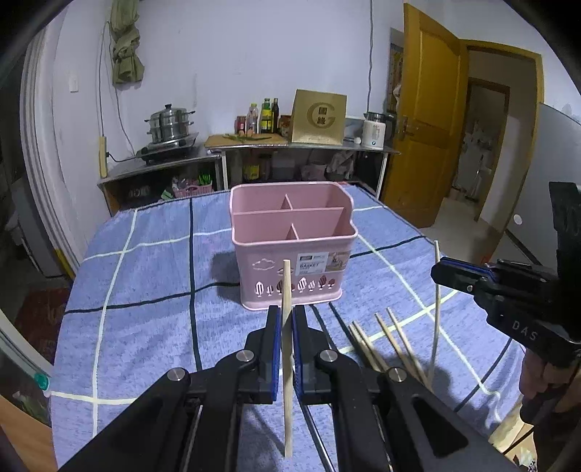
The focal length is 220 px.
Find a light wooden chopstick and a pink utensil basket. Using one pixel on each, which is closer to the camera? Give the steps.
Light wooden chopstick: pixel (287, 291), depth ≈ 13.0 cm
Pink utensil basket: pixel (292, 251), depth ≈ 24.8 cm
Compare the depths: 13.0 < 24.8
Closer: light wooden chopstick
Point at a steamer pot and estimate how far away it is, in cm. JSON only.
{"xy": [169, 125], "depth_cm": 95.5}
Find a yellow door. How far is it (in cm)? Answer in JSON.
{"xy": [425, 138], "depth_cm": 128.5}
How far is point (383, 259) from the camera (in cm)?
38.8
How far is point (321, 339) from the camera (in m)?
0.091
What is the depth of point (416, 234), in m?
0.458
